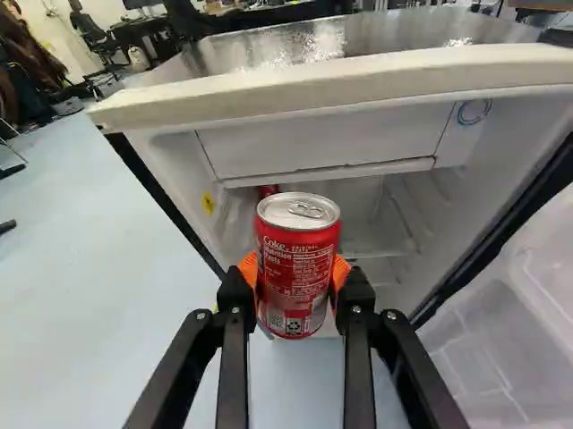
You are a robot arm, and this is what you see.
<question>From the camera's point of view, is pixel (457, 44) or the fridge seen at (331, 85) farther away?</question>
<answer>Pixel (457, 44) lies farther out.</answer>
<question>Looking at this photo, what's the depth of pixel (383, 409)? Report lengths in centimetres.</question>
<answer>That's 62.4 cm.</answer>
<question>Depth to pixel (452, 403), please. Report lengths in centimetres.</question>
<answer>About 8.1 cm.</answer>
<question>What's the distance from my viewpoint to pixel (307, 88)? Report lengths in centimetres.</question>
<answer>About 16.9 cm from the camera.</answer>
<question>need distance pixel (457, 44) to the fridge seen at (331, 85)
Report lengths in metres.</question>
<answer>Roughly 0.153 m.</answer>
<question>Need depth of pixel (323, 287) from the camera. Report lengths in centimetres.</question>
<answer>15.5 cm, roughly.</answer>
